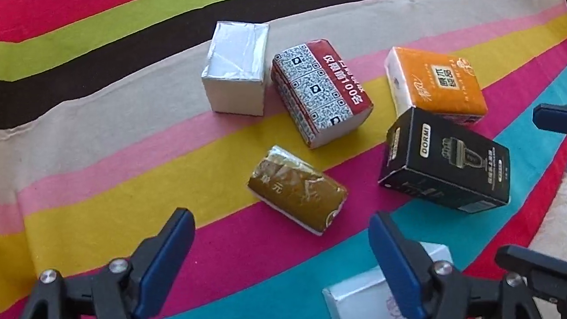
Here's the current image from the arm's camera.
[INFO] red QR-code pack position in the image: (321, 91)
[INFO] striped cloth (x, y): (146, 76)
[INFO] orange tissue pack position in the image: (434, 84)
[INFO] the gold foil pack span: 4.6 cm
